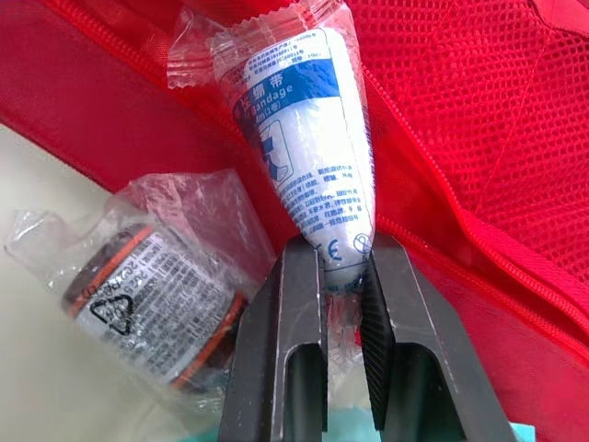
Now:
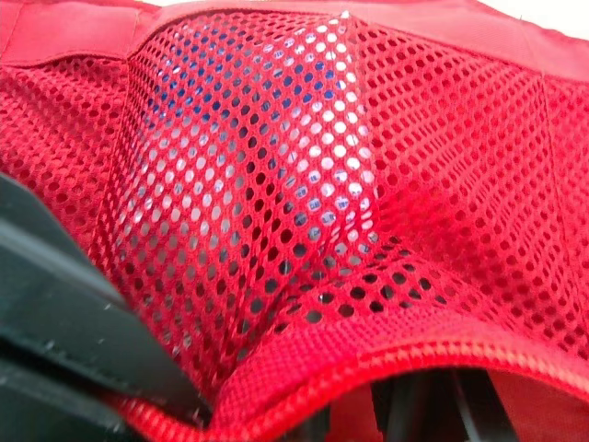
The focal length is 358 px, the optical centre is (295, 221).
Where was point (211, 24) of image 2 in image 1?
out of view
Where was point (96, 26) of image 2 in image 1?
out of view
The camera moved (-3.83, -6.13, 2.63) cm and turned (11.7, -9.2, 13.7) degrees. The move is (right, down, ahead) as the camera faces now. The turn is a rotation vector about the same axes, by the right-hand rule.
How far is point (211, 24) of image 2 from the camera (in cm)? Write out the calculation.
Same point in image 1: out of view, so can't triangulate
Depth ≈ 9.1 cm
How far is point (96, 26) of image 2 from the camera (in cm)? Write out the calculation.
Same point in image 1: out of view, so can't triangulate
Depth ≈ 11.0 cm
